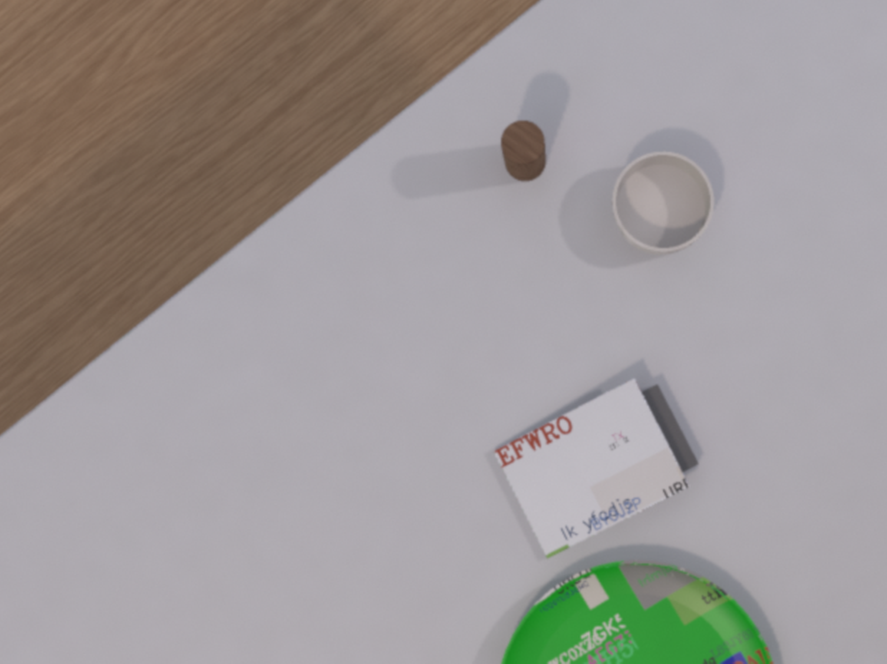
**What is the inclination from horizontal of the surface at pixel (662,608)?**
About 0 degrees.

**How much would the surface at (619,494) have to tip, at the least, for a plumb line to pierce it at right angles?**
About 9 degrees.

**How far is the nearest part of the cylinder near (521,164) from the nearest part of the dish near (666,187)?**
About 4.9 centimetres.

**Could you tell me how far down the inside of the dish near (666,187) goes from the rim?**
About 2.2 centimetres.

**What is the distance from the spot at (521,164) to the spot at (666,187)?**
About 10.5 centimetres.

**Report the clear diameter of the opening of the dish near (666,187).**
About 6.1 centimetres.

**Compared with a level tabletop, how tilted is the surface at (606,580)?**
About 23 degrees.

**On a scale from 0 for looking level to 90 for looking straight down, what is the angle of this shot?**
About 82 degrees.

